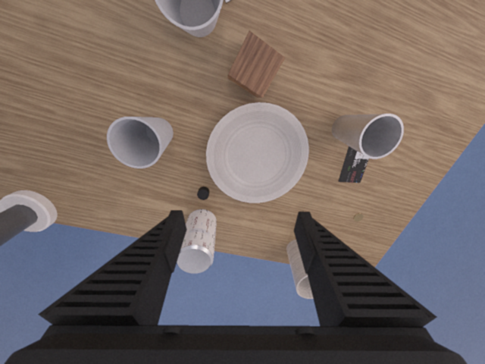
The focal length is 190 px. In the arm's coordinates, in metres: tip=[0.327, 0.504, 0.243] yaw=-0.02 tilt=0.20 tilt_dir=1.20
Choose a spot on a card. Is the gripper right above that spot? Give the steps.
Card: at (353, 167)
Where the gripper would land: (231, 132)
Gap right in the picture ≈ 0.267 m
Gap up in the picture ≈ -0.077 m
Picture right, in the arm's axes = (cos(yaw), sin(yaw)) = (cos(-0.02), sin(-0.02)) = (1.000, -0.020)
Picture up, in the arm's axes = (-sin(yaw), cos(yaw)) = (0.020, 1.000)
Move = gap right · picture right + gap up · picture up = 0.267 · (1.000, -0.020) + (-0.077) · (0.020, 1.000) = (0.265, -0.082) m
New position = tip + move = (0.327, 0.504) + (0.265, -0.082) = (0.592, 0.422) m
Distance to move = √(0.265² + (-0.082)²) = 0.277 m
Lined up (within 0.02 m)? 0.277 ≥ 0.02, so no
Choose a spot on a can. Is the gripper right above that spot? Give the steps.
Can: at (198, 242)
Where the gripper would land: (231, 132)
Gap right in the picture ≈ -0.061 m
Gap up in the picture ≈ -0.170 m
Picture right, in the arm's axes = (cos(yaw), sin(yaw)) = (cos(-0.02), sin(-0.02)) = (1.000, -0.020)
Picture up, in the arm's axes = (-sin(yaw), cos(yaw)) = (0.020, 1.000)
Move = gap right · picture right + gap up · picture up = -0.061 · (1.000, -0.020) + (-0.170) · (0.020, 1.000) = (-0.064, -0.169) m
New position = tip + move = (0.327, 0.504) + (-0.064, -0.169) = (0.263, 0.335) m
Distance to move = √((-0.064)² + (-0.169)²) = 0.181 m
Lined up (within 0.02 m)? 0.181 ≥ 0.02, so no
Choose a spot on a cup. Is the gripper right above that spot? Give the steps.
Cup: at (139, 139)
Where the gripper would land: (231, 132)
Gap right in the picture ≈ -0.158 m
Gap up in the picture ≈ -0.007 m
Picture right, in the arm's axes = (cos(yaw), sin(yaw)) = (cos(-0.02), sin(-0.02)) = (1.000, -0.020)
Picture up, in the arm's axes = (-sin(yaw), cos(yaw)) = (0.020, 1.000)
Move = gap right · picture right + gap up · picture up = -0.158 · (1.000, -0.020) + (-0.007) · (0.020, 1.000) = (-0.158, -0.004) m
New position = tip + move = (0.327, 0.504) + (-0.158, -0.004) = (0.169, 0.500) m
Distance to move = √((-0.158)² + (-0.004)²) = 0.158 m
Lined up (within 0.02 m)? 0.158 ≥ 0.02, so no
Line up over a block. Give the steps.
Block: at (255, 65)
Where the gripper would land: (231, 132)
Gap right in the picture ≈ 0.036 m
Gap up in the picture ≈ 0.103 m
Picture right, in the arm's axes = (cos(yaw), sin(yaw)) = (cos(-0.02), sin(-0.02)) = (1.000, -0.020)
Picture up, in the arm's axes = (-sin(yaw), cos(yaw)) = (0.020, 1.000)
Move = gap right · picture right + gap up · picture up = 0.036 · (1.000, -0.020) + 0.103 · (0.020, 1.000) = (0.038, 0.102) m
New position = tip + move = (0.327, 0.504) + (0.038, 0.102) = (0.365, 0.606) m
Distance to move = √(0.038² + 0.102²) = 0.109 m
Lined up to begin with (within 0.02 m)? 0.109 ≥ 0.02, so no
